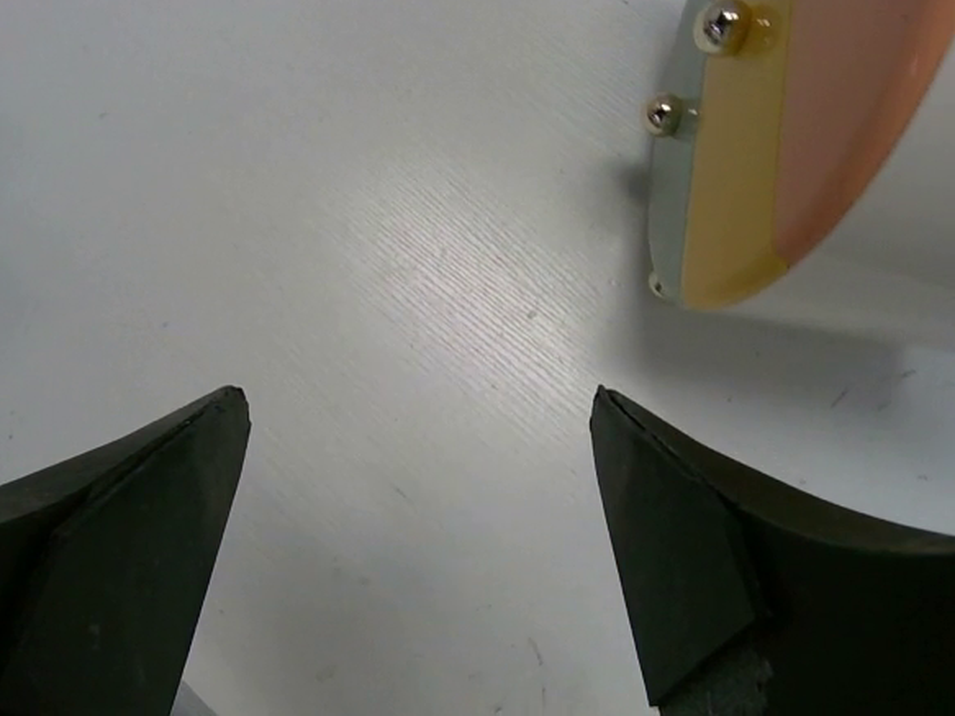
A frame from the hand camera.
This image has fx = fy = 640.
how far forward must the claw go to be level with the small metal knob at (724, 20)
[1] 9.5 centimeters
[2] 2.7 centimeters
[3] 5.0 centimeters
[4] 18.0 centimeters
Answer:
4
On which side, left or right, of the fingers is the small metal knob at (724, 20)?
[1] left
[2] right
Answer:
2
